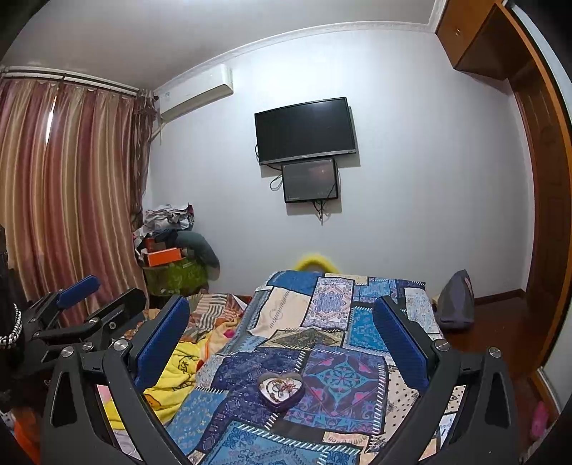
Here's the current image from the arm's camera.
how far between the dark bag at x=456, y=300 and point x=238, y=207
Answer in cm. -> 187.0 centimetres
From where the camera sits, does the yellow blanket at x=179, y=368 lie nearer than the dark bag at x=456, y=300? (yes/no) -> Yes
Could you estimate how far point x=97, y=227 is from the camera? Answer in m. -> 1.437 metres
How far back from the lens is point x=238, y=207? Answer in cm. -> 182.7 centimetres
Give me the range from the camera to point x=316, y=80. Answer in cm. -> 142.5 centimetres
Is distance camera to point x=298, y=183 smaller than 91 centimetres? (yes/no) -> No
